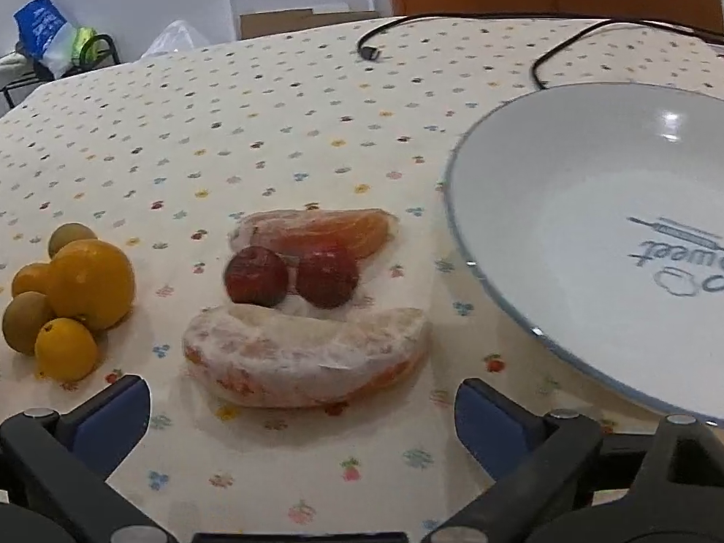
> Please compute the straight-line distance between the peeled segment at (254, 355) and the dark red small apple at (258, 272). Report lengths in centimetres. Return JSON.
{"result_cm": 4.7}
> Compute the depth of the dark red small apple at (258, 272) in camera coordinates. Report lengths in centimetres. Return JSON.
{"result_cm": 21.4}
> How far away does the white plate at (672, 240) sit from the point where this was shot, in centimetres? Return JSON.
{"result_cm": 19.8}
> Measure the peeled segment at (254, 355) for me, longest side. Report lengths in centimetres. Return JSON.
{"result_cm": 8.1}
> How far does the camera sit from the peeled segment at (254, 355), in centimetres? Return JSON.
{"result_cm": 17.4}
